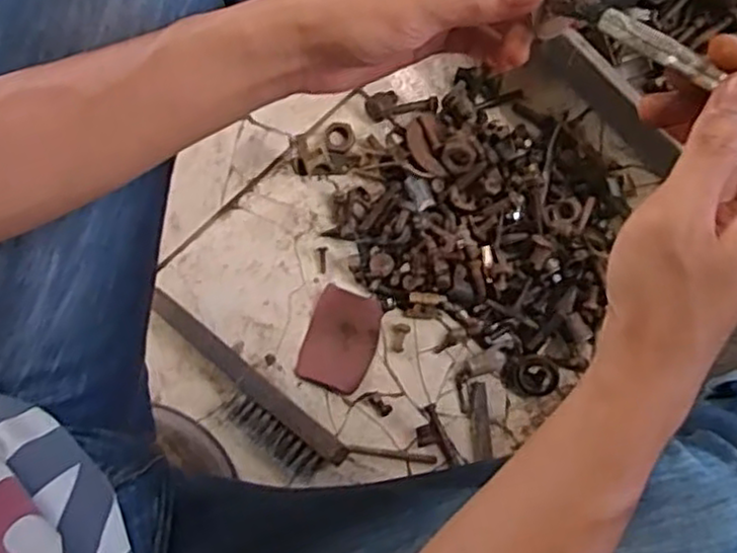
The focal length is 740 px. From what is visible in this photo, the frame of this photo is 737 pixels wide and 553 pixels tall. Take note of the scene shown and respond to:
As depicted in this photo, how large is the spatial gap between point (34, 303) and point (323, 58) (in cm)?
22.0

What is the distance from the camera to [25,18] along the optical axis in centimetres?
37.6

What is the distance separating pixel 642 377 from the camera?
290mm

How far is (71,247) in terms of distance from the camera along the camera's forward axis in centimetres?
42.1

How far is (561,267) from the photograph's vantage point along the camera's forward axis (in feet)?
2.50

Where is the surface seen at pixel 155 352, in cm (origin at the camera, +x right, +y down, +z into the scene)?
(-21.5, 7.7, 74.6)

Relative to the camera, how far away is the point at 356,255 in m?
0.77

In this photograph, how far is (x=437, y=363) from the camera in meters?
0.76

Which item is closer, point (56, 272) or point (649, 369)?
point (649, 369)

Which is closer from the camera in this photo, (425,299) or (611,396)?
(611,396)

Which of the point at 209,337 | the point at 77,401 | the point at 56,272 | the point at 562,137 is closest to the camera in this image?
the point at 56,272

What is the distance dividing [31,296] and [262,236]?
1.220 feet

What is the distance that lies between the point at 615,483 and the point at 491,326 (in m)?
0.47

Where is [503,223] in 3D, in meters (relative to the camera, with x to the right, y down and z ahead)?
(0.140, -0.055, 0.767)

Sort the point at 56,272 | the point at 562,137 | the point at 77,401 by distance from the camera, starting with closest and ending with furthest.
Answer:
the point at 56,272
the point at 77,401
the point at 562,137

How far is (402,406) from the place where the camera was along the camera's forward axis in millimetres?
746

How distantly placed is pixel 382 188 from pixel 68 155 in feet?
1.53

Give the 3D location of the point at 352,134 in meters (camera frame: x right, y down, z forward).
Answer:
(-0.017, -0.154, 0.797)

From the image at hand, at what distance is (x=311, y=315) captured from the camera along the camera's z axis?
0.76 m

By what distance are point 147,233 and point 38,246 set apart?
77mm

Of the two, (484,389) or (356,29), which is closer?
(356,29)

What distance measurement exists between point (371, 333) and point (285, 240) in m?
0.13

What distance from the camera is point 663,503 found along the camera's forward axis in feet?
1.14
